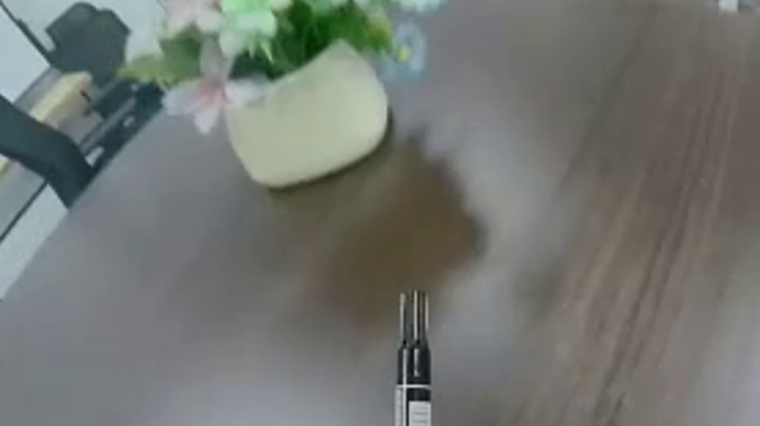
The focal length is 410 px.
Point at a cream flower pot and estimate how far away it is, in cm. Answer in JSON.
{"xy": [303, 116], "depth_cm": 27.1}
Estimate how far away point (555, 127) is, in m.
0.263
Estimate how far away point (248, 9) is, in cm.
17.2
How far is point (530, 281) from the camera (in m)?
0.208
